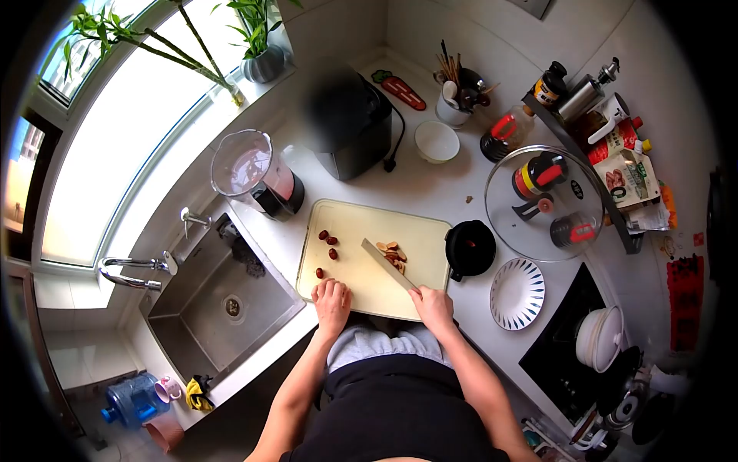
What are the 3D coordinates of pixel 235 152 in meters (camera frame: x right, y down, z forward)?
(-0.398, -0.231, 0.629)

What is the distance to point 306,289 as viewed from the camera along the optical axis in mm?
596

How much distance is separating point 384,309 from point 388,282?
69 millimetres

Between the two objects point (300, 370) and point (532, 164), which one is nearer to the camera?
point (300, 370)

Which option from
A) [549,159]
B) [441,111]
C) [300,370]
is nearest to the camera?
[300,370]

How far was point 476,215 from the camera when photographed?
626 millimetres

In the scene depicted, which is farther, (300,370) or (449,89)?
(449,89)

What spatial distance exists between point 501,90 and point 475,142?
0.641 feet

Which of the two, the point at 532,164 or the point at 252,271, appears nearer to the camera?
the point at 532,164

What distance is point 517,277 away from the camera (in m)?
0.569

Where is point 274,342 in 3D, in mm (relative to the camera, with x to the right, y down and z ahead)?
(-256, 331, 589)

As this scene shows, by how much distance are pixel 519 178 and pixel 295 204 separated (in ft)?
2.186

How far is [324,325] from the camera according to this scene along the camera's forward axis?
0.515 metres

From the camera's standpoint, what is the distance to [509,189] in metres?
0.638

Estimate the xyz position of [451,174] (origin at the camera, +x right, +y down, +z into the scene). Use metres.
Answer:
(0.251, -0.153, 0.639)

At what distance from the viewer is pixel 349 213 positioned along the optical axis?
62.2 cm

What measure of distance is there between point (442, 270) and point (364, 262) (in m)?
0.206

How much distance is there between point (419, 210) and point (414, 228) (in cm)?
5.1

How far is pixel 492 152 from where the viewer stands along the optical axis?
61.8 centimetres

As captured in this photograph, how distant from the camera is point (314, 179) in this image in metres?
0.655

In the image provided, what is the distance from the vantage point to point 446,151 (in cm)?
60.3

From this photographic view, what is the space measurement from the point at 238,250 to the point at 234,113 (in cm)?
49.7

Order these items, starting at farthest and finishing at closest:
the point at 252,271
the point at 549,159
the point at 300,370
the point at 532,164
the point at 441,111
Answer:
the point at 252,271 → the point at 441,111 → the point at 532,164 → the point at 549,159 → the point at 300,370
